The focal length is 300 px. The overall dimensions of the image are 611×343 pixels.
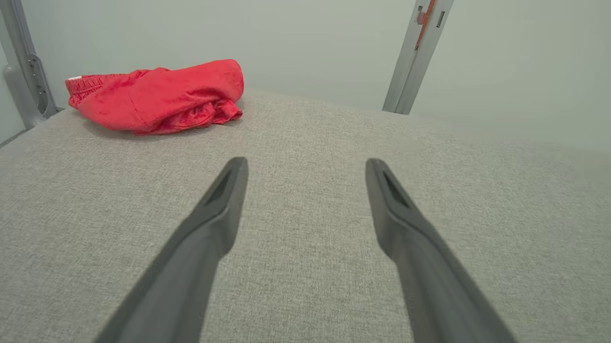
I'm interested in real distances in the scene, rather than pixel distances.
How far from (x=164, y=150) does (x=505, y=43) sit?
0.761m

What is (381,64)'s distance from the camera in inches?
28.41

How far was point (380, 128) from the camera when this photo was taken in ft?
1.362

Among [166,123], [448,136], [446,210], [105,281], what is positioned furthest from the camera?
[448,136]

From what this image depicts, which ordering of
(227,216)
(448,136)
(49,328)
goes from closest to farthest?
(227,216), (49,328), (448,136)

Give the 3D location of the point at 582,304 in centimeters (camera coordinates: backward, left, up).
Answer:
(-23.3, -21.4, -10.3)

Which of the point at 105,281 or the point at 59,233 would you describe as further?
the point at 59,233

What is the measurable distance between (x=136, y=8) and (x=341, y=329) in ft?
2.677

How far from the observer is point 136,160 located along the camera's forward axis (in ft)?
0.940

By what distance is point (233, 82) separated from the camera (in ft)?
1.205

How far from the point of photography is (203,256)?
74mm

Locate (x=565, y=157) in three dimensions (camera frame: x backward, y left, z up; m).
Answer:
(-0.439, -0.384, 0.020)

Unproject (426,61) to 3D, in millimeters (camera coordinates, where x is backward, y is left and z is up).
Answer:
(-710, -293, 267)

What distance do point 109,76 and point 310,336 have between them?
361mm

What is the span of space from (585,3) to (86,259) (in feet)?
3.144

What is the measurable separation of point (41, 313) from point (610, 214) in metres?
0.523

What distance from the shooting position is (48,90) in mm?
796

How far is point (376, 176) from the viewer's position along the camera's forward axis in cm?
9.4

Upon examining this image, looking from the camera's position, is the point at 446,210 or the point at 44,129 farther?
the point at 44,129

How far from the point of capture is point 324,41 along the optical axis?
697 mm

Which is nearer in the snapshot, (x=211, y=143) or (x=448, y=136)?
(x=211, y=143)

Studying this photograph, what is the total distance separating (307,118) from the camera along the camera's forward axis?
406 millimetres

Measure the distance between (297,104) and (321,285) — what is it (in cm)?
29.2
